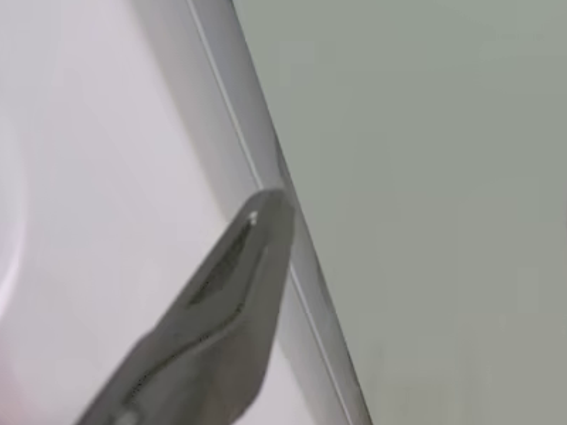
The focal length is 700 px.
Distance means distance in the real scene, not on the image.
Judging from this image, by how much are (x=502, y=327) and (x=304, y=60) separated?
208 mm

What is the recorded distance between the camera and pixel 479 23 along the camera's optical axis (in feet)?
0.947

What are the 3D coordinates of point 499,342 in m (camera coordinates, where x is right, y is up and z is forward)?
(0.132, -0.081, 0.416)

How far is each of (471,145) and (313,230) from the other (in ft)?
0.319

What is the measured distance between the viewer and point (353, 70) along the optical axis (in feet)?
1.024

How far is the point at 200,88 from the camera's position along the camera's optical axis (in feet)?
1.071

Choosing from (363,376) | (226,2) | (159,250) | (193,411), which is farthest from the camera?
(363,376)

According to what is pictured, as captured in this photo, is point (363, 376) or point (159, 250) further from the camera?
point (363, 376)

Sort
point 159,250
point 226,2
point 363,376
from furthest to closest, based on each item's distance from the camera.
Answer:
1. point 363,376
2. point 159,250
3. point 226,2

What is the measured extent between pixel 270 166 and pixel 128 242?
0.081m

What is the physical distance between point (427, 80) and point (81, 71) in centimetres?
14.9

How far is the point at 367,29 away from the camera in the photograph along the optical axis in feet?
0.978

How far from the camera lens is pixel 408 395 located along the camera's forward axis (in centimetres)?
45.7

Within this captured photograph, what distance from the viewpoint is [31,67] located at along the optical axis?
12.46 inches

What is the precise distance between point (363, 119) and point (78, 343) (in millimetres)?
219

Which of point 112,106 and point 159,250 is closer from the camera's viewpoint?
point 112,106

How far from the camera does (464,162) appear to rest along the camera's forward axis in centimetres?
33.6

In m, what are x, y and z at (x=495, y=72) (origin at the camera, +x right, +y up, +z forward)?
(0.096, 0.063, 0.303)

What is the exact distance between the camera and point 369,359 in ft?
1.437

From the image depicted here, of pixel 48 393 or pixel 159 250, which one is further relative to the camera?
pixel 48 393

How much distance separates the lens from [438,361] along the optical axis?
17.08 inches

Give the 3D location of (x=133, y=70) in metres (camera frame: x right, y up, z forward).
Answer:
(-0.062, 0.061, 0.311)

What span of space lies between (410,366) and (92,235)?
203 mm
